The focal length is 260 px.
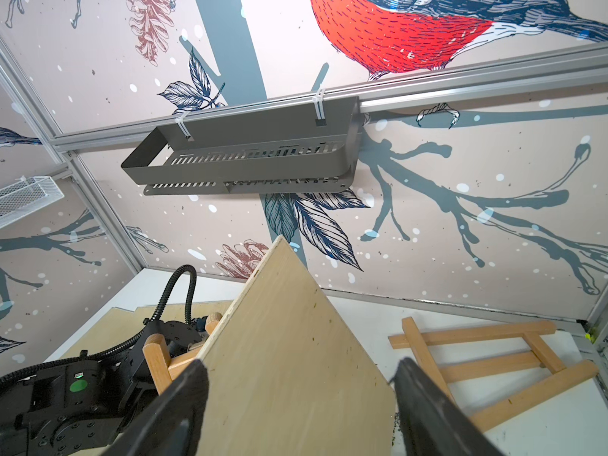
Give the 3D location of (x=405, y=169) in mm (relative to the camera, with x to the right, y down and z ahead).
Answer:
(182, -98, 458)

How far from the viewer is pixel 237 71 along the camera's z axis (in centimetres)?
46.1

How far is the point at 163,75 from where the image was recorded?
50.8cm

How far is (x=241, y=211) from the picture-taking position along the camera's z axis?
644mm

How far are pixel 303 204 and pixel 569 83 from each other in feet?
1.400

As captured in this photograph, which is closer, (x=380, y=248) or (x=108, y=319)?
(x=380, y=248)

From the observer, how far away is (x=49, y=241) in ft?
2.249

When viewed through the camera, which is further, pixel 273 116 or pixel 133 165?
pixel 133 165

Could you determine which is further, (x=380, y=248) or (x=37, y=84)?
(x=37, y=84)

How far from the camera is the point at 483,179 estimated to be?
1.389 feet

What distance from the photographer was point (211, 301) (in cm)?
69.1

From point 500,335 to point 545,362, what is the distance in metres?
0.063

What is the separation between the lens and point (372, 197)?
509mm

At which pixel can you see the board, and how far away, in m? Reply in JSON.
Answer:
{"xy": [294, 316], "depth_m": 0.270}

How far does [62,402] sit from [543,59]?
2.101ft

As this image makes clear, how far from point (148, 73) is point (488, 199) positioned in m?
0.684

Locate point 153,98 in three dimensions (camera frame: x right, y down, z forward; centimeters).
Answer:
(-32.3, -25.9, 54.3)

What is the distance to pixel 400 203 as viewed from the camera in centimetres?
49.6
